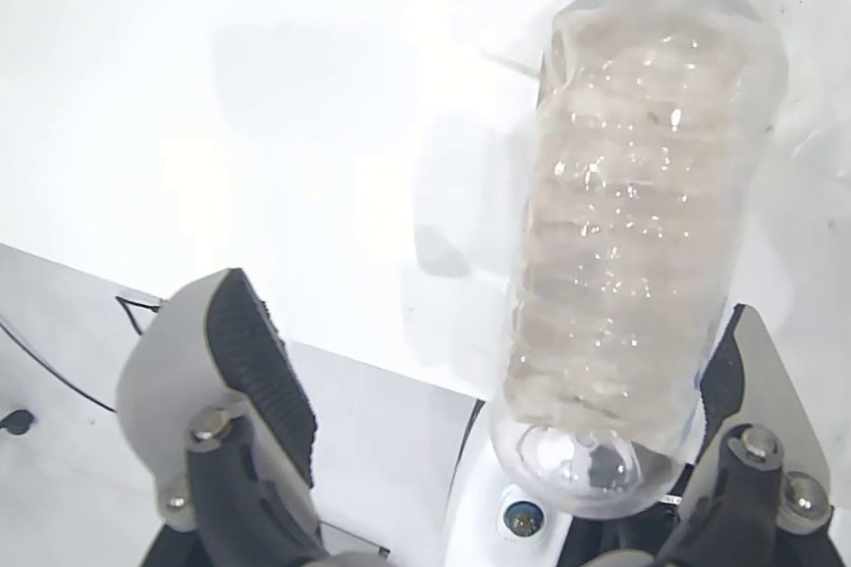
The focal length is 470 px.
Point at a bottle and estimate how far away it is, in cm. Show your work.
Location: (665, 75)
Edges: (536, 140), (745, 190)
Size in pixels = √((745 - 536)² + (190 - 140)²) = 215 px
True size ≈ 5.3 cm
Depth = focal length × true size / size in pixels = 470 × 5.3 / 215 = 11.6 cm
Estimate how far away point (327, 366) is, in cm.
93.4
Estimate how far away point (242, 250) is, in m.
0.20
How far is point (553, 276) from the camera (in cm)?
12.4
